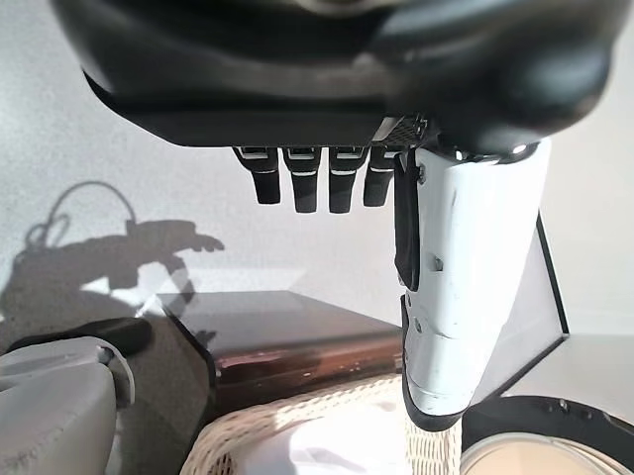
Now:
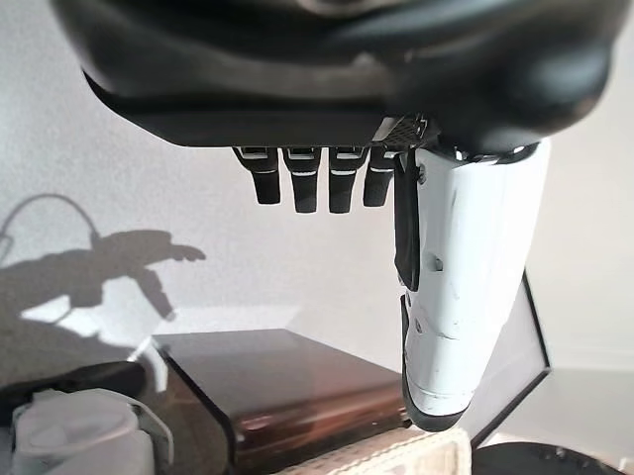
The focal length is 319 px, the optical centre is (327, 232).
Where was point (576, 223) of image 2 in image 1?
[599, 183]
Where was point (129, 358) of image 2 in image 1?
[135, 315]
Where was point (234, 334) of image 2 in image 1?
[238, 295]
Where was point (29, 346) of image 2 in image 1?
[39, 302]
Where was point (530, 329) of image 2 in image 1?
[547, 295]
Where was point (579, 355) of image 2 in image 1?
[598, 321]
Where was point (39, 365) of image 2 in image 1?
[50, 320]
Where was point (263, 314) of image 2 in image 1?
[266, 276]
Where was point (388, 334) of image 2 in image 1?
[396, 298]
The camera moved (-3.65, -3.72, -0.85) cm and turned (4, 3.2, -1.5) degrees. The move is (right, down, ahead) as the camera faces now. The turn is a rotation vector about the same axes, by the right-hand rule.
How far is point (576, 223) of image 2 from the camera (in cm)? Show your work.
In image 1: (599, 183)
Lens distortion: small
With the camera's turn undone = (599, 183) rotated by (-4, -3.2, 1.5) degrees = (569, 214)
Disparity in y = 214 − 223 = -9 px, too small to triangulate
Depth by eye ≈ 133.1 cm
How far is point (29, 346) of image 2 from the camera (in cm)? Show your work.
In image 1: (39, 302)
Lens distortion: small
With the camera's turn undone = (39, 302) rotated by (-4, -3.2, 1.5) degrees = (-3, 322)
Disparity in x = -3 − 29 = -32 px
Pixels from centre = -3 − 327 = -330 px
Depth = (focal length × move right − pixels from centre × move ahead) / disparity = (319 × (-3.65) − (-330) × (-0.85)) / (-32) = (-1164.35 − 280.5) / (-32) = -1444.85 / (-32) = 45.2 cm
